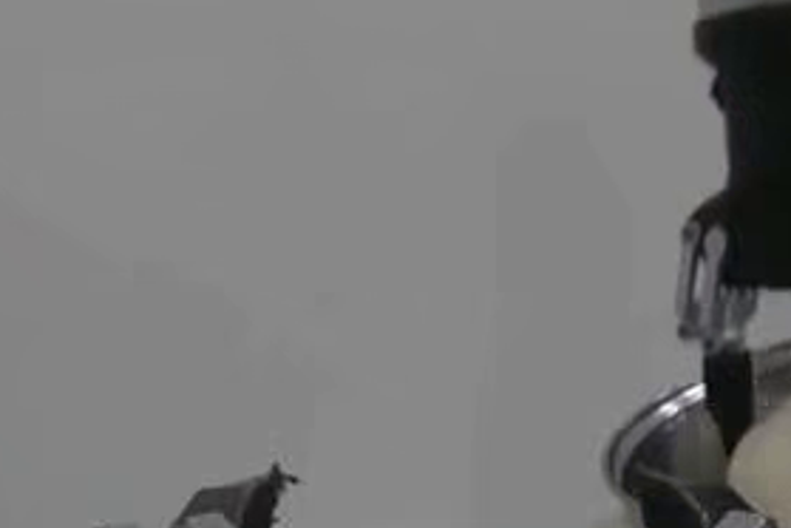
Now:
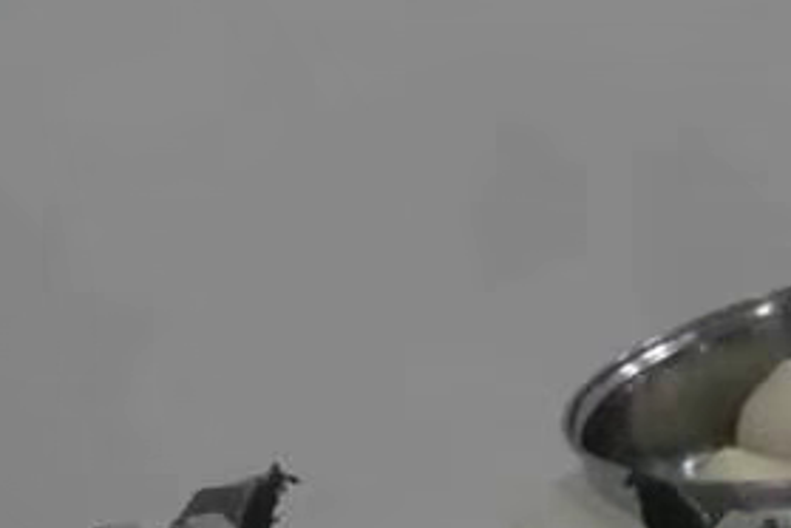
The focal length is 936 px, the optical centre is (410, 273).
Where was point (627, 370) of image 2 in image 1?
[668, 409]
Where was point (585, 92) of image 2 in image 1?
[617, 124]
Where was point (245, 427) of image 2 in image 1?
[266, 460]
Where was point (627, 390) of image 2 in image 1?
[668, 429]
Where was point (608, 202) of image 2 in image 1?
[639, 237]
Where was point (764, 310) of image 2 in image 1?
out of view
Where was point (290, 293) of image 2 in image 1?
[314, 325]
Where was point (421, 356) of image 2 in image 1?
[446, 391]
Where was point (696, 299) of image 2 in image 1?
hidden
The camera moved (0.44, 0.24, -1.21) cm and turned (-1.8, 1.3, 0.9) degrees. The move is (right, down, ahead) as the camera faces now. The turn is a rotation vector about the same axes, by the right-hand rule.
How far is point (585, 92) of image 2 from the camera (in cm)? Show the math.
In image 1: (617, 124)
Lens distortion: small
With the camera's turn undone = (617, 124) rotated by (1.8, -1.3, -0.9) degrees = (593, 91)
Parallax in x = 593 - 585 = 8 px, too small to triangulate
Estimated depth ≈ 67.9 cm
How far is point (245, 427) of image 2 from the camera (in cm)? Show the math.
In image 1: (266, 460)
Lens distortion: small
With the camera's turn undone = (266, 460) rotated by (1.8, -1.3, -0.9) degrees = (248, 433)
Parallax in y = 433 - 427 = 6 px, too small to triangulate
Estimated depth ≈ 69.8 cm
